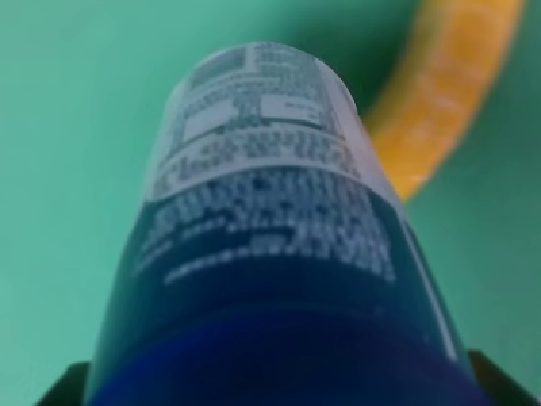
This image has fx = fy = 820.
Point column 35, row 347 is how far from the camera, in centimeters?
Roughly 32.3 cm.
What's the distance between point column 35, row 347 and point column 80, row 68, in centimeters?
Looks like 11.1 cm.
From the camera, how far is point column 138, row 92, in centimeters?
31.5 cm, roughly.
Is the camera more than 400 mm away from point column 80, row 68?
No.
